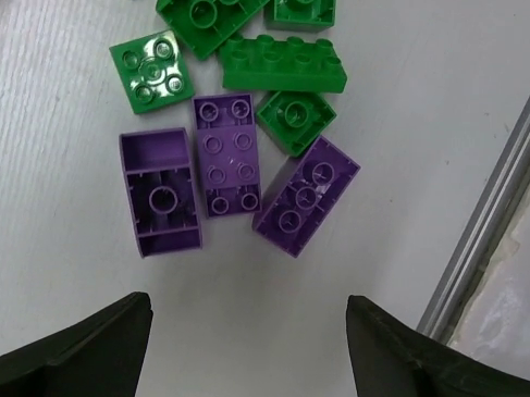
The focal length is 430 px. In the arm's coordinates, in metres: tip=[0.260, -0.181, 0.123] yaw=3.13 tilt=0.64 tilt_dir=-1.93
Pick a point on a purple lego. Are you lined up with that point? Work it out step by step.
Purple lego: pixel (309, 184)
Where the gripper would land if lowered vertically: (208, 232)
Gap right in the image ≈ 0.054 m
Gap up in the image ≈ 0.030 m
Image right, in the arm's axes = (cos(yaw), sin(yaw)) = (cos(3.13), sin(3.13)) = (-1.000, 0.012)
Image up, in the arm's axes = (-sin(yaw), cos(yaw)) = (-0.012, -1.000)
Move = gap right × image right + gap up × image up = 0.054 × (-1.000, 0.012) + 0.030 × (-0.012, -1.000) = (-0.054, -0.029) m
Target = tip + move = (0.260, -0.181) + (-0.054, -0.029) = (0.206, -0.210) m
Length of the move = √((-0.054)² + (-0.029)²) = 0.061 m
Lined up (within 0.02 m)? 0.061 ≥ 0.02, so no
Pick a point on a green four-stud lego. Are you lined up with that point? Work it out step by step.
Green four-stud lego: pixel (150, 62)
Where the gripper would land if lowered vertically: (208, 232)
Gap right in the image ≈ -0.027 m
Gap up in the image ≈ 0.090 m
Image right, in the arm's axes = (cos(yaw), sin(yaw)) = (cos(3.13), sin(3.13)) = (-1.000, 0.012)
Image up, in the arm's axes = (-sin(yaw), cos(yaw)) = (-0.012, -1.000)
Move = gap right × image right + gap up × image up = -0.027 × (-1.000, 0.012) + 0.090 × (-0.012, -1.000) = (0.026, -0.090) m
Target = tip + move = (0.260, -0.181) + (0.026, -0.090) = (0.286, -0.271) m
Length of the move = √(0.026² + (-0.090)²) = 0.094 m
Lined up (within 0.02 m)? 0.094 ≥ 0.02, so no
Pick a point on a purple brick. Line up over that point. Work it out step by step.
Purple brick: pixel (224, 116)
Where the gripper would land if lowered vertically: (208, 232)
Gap right in the image ≈ 0.008 m
Gap up in the image ≈ 0.065 m
Image right, in the arm's axes = (cos(yaw), sin(yaw)) = (cos(3.13), sin(3.13)) = (-1.000, 0.012)
Image up, in the arm's axes = (-sin(yaw), cos(yaw)) = (-0.012, -1.000)
Move = gap right × image right + gap up × image up = 0.008 × (-1.000, 0.012) + 0.065 × (-0.012, -1.000) = (-0.009, -0.065) m
Target = tip + move = (0.260, -0.181) + (-0.009, -0.065) = (0.251, -0.246) m
Length of the move = √((-0.009)² + (-0.065)²) = 0.066 m
Lined up already (within 0.02 m)? 0.066 ≥ 0.02, so no
